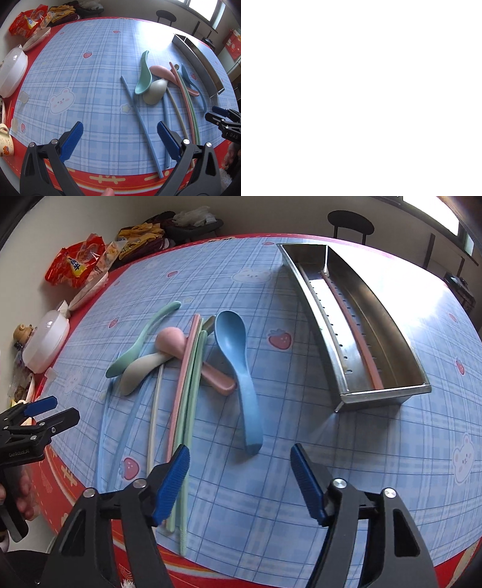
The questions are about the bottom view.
How much extra depth does the blue spoon seen at (230,338) have over the metal tray seen at (389,390)? Measure in mm.
about 83 millimeters
How much extra depth does the green spoon seen at (139,344) have over point (182,394)? Measure in mm.
about 52 millimeters
How much extra depth does point (329,290) have over point (122,485)? Measure in mm.
about 70 millimeters
Taking 300 millimeters as the threshold, is the grey spoon seen at (139,371) beyond it from the camera? Answer yes or no.
no
I'd like to know the distance between point (221,343) and the blue spoon seen at (230,338). Measure in mm.
about 13 millimeters
What is the distance between the camera and point (365,535)? Measure in mm.
about 95 millimeters
How far apart are the metal tray seen at (389,390) and the green spoon seen at (139,344) in real space, point to point? Measure in mm.
about 282 millimeters
